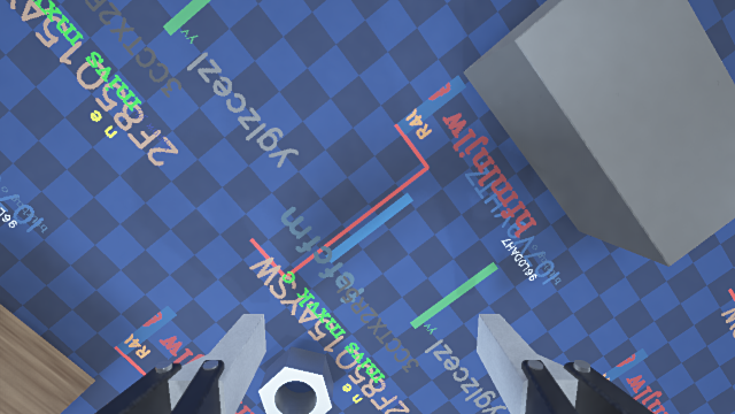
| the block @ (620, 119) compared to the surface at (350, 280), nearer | the block @ (620, 119) |
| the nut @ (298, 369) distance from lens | 16.5cm |
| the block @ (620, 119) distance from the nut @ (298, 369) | 16.8cm |
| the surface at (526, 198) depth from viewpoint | 17.1cm |
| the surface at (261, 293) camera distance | 17.4cm |
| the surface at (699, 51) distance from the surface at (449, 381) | 17.9cm |
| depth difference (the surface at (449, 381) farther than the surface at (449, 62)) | 3.2cm |
